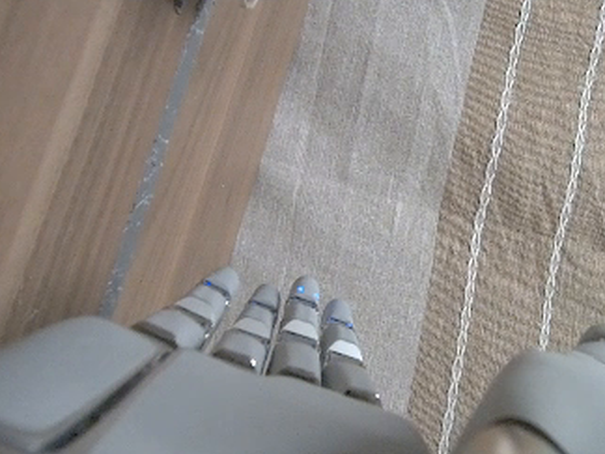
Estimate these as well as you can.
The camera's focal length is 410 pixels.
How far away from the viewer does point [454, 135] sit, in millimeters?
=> Depth: 524 mm.
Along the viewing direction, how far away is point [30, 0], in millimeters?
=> 157 mm from the camera.
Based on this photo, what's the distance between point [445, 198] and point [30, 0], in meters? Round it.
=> That's roughly 0.45 m.
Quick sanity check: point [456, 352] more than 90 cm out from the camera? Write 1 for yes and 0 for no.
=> 0
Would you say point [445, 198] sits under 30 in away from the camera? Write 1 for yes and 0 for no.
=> 1
